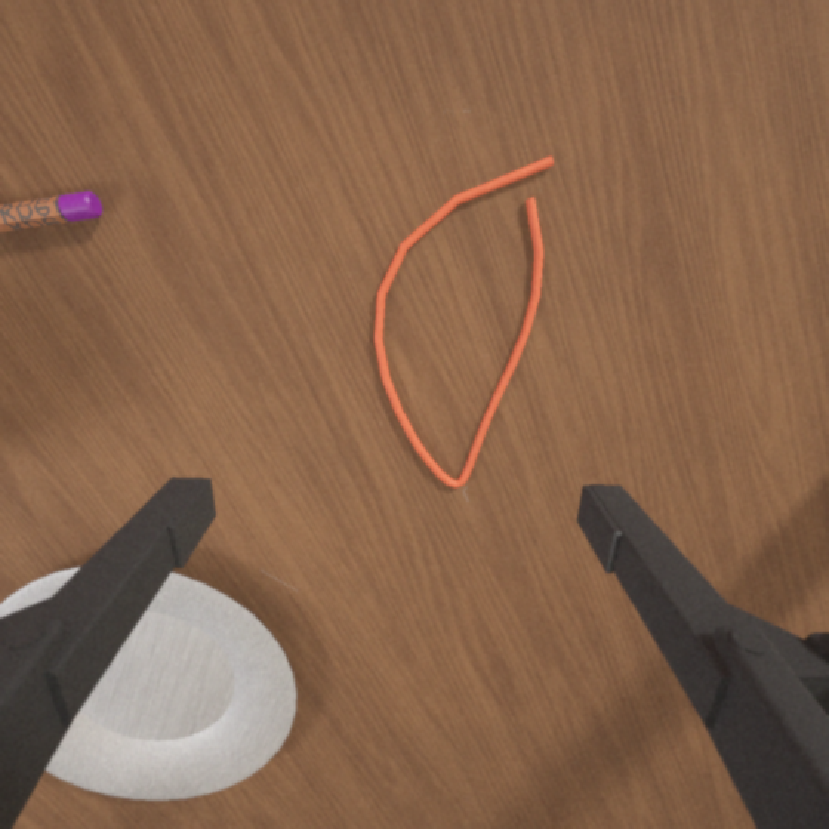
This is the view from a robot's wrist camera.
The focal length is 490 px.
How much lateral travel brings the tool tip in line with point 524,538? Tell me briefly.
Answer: My estimate is 7 cm to the right.
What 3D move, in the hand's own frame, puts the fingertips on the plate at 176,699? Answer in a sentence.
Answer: Go 15 cm to the left, 22 cm down and 13 cm forward.
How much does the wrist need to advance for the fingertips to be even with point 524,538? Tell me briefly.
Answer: It's 14 cm.
